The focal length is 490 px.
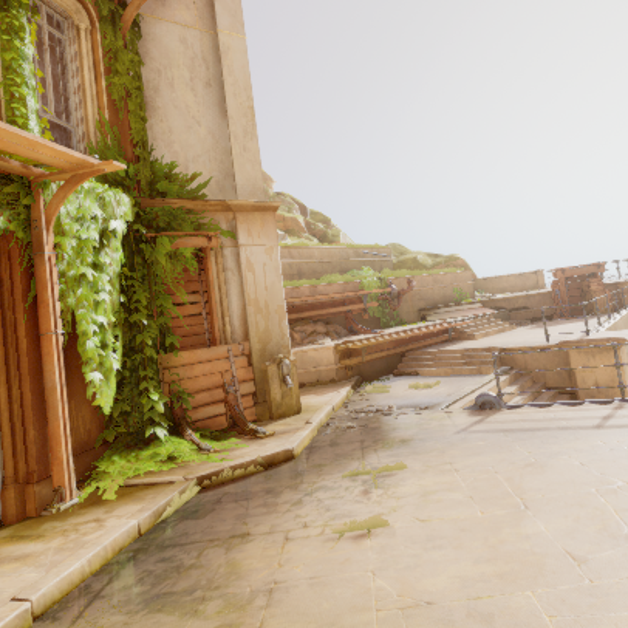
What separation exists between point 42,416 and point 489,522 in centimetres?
570

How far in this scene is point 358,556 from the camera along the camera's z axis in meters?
4.70

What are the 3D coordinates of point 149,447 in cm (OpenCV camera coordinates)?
(-263, 212, 847)

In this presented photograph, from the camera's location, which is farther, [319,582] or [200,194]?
[200,194]

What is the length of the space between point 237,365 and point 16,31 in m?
6.51

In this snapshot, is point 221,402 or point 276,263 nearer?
point 221,402

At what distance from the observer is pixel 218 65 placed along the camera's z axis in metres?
10.6

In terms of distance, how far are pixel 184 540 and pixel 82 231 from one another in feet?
15.1

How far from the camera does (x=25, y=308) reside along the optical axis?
6.81 meters

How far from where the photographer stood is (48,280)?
22.7 ft

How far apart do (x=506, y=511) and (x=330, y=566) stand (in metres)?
1.88

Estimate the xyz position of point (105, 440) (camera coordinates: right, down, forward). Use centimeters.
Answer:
(-338, 202, 863)

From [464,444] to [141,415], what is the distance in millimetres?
5264

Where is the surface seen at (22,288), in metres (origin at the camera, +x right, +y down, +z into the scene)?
(-3.80, -0.38, 6.79)

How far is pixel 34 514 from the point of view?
6.70 meters

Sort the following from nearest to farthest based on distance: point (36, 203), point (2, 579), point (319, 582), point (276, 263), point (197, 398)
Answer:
point (319, 582), point (2, 579), point (36, 203), point (197, 398), point (276, 263)

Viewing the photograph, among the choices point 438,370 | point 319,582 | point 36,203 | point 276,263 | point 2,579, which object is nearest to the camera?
point 319,582

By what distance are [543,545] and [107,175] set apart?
8.27m

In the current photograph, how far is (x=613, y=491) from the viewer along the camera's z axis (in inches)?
201

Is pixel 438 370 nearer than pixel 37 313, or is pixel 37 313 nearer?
pixel 37 313

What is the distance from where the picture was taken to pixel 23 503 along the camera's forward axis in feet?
22.0

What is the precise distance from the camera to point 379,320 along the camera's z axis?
62.5ft

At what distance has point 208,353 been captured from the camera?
9.83 meters
